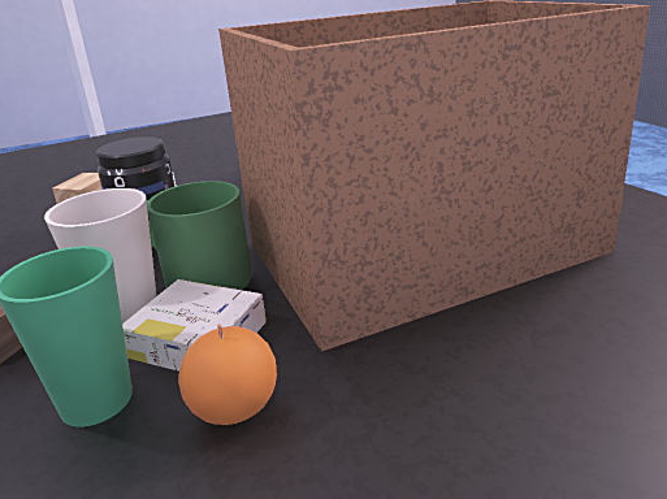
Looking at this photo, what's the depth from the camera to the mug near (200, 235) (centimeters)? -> 45.9
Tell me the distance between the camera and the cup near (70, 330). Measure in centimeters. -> 33.0
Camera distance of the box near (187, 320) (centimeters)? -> 41.8
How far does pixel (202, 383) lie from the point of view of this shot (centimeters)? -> 33.2
